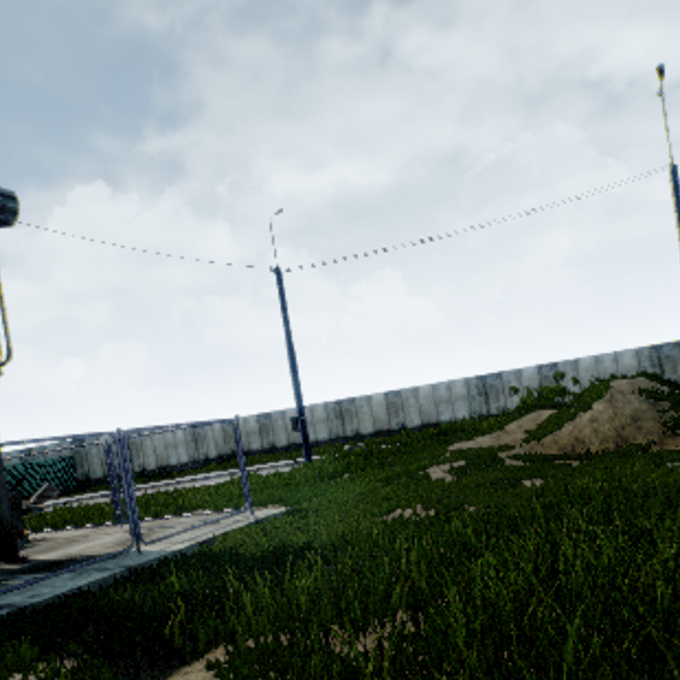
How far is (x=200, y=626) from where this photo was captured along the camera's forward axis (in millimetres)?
6010

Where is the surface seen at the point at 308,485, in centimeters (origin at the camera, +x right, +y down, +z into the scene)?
(-84, 396, 1806)

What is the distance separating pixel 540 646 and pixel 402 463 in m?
15.3

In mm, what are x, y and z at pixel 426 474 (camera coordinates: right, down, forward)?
(1907, 3077, 15175)

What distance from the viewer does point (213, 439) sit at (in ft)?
177

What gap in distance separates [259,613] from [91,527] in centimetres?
1324

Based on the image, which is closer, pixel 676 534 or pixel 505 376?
pixel 676 534

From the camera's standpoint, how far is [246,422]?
5585 cm

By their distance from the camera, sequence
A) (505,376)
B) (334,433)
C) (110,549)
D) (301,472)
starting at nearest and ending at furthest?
(110,549)
(301,472)
(505,376)
(334,433)

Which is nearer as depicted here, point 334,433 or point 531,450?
point 531,450

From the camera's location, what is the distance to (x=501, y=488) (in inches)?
507

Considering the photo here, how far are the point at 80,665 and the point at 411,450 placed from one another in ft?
51.8

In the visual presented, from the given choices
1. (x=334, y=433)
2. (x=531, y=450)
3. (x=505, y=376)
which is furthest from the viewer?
(x=334, y=433)

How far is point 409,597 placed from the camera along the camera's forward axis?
19.8 ft

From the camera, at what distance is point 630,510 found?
8779 millimetres

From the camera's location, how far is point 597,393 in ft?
59.3

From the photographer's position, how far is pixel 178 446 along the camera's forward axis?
49973mm

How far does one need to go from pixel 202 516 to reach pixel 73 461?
112 feet

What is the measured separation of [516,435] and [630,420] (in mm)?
2909

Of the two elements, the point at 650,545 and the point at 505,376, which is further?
the point at 505,376

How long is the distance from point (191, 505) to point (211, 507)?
42.5 inches

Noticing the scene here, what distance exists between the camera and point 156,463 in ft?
155

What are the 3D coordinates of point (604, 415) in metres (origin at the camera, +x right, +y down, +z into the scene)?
(6.67, 2.05, 17.64)
